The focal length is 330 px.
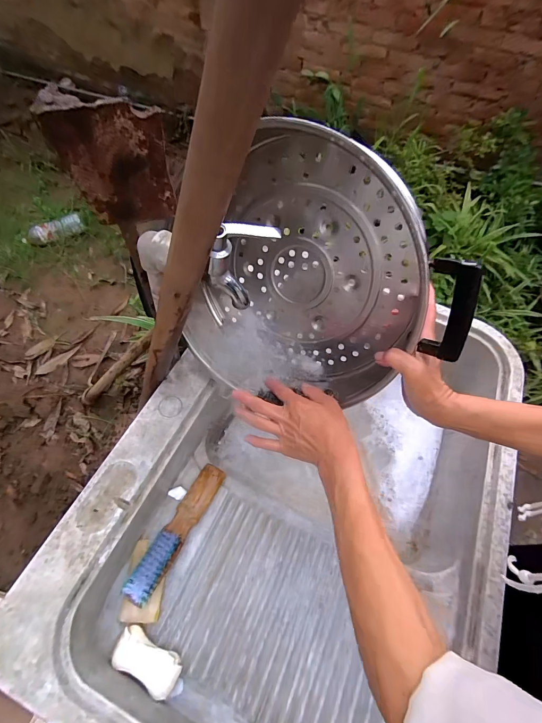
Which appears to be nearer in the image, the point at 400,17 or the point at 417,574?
the point at 417,574

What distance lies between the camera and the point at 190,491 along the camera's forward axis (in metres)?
0.531

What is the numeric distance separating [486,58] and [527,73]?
20.6 cm

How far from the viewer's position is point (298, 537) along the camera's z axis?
19.81 inches

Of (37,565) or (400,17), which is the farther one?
(400,17)

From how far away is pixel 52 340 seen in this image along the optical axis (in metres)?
1.573

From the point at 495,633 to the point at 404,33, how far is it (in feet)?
8.069

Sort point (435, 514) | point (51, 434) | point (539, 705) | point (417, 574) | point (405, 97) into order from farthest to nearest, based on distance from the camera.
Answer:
1. point (405, 97)
2. point (51, 434)
3. point (435, 514)
4. point (417, 574)
5. point (539, 705)

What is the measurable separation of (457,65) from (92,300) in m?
2.246

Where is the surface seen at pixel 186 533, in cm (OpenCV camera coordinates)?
(-12.9, 26.6, 49.2)

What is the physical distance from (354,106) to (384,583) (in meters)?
2.542

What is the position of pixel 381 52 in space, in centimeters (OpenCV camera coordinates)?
(60.3, -167.7, 184.1)

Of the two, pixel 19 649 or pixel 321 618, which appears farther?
pixel 321 618

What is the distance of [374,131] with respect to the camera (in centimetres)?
209.1

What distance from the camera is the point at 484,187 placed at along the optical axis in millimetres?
1567

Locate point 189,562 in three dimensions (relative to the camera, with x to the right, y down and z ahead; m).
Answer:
(-0.124, 0.308, 0.490)

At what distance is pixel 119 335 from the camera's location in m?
1.642

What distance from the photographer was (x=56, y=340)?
157.5cm

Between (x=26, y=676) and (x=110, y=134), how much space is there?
1.811 feet

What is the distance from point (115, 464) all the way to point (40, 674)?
0.763ft

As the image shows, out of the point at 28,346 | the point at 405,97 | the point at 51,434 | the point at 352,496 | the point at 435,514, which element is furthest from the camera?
the point at 405,97

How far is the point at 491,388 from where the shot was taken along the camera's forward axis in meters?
0.690

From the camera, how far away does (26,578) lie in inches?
15.35
